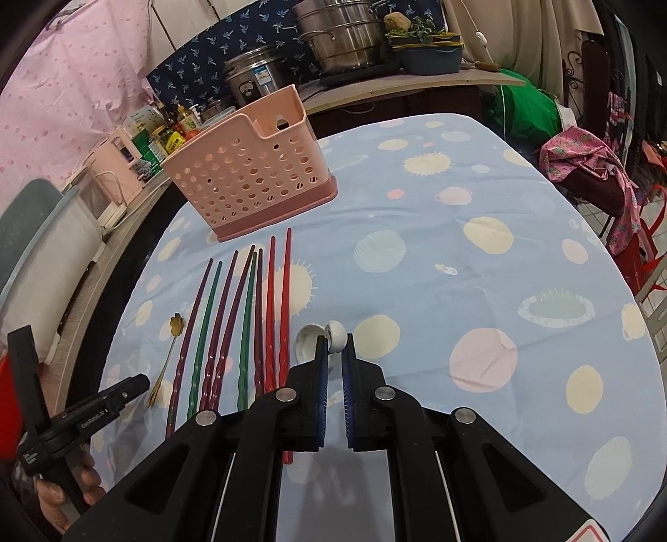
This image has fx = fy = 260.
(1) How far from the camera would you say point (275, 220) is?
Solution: approximately 31.6 cm
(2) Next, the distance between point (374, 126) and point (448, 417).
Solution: approximately 49.2 cm
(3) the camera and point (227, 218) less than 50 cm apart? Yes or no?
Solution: yes
